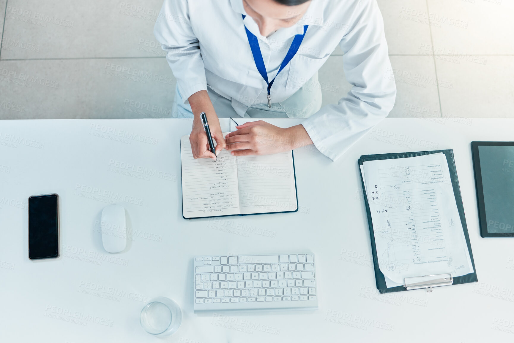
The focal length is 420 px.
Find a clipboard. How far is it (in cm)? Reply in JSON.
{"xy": [421, 278], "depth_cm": 94.7}
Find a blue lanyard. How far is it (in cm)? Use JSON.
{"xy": [261, 60], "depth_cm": 99.9}
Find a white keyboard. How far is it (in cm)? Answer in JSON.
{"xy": [255, 282], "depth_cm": 95.0}
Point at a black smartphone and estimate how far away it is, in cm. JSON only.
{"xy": [43, 226], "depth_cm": 96.4}
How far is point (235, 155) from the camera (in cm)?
100.5
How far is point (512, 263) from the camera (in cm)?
97.4
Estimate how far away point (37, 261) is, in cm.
95.2
